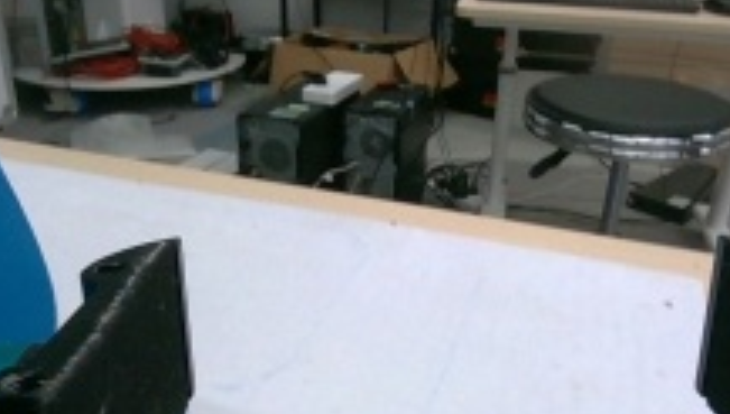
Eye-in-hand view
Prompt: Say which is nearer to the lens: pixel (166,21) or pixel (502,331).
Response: pixel (502,331)

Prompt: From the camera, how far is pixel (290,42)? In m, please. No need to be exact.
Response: 3.0

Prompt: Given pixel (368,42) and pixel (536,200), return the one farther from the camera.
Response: pixel (368,42)

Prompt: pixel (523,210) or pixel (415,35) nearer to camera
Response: pixel (523,210)

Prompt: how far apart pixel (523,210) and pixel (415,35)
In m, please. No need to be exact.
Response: 1.4

